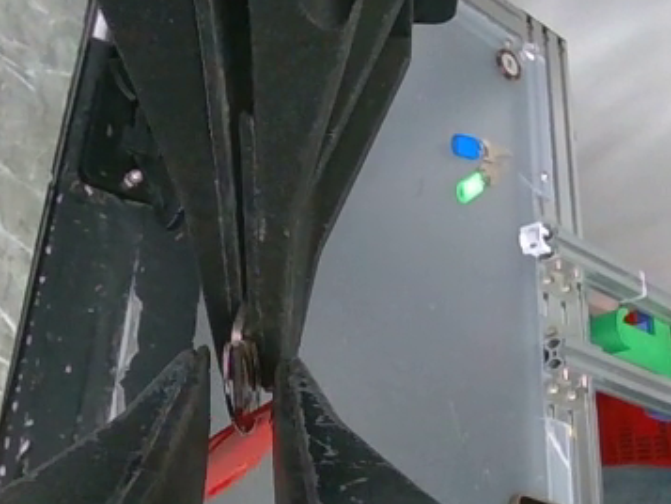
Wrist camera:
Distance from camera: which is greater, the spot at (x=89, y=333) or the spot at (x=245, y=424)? The spot at (x=89, y=333).
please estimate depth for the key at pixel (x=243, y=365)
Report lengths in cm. ~14.8 cm.
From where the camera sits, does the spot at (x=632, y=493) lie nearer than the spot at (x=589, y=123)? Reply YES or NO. YES.
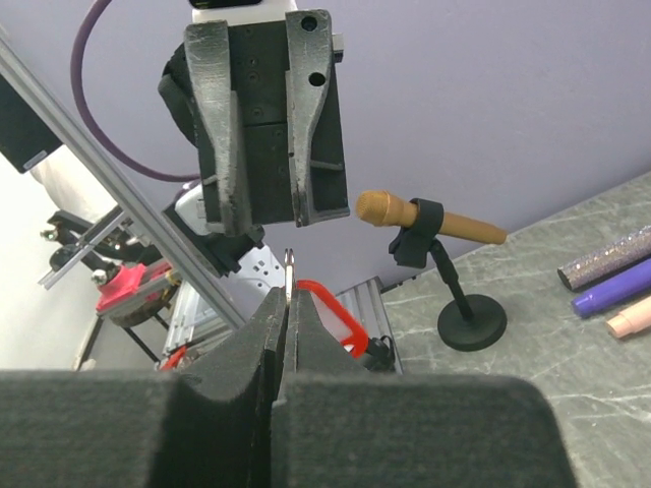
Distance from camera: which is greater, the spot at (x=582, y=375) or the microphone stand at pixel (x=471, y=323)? The microphone stand at pixel (x=471, y=323).
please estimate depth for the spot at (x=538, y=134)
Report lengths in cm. ~79.5 cm.
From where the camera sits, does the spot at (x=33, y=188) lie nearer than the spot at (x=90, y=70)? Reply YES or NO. NO.
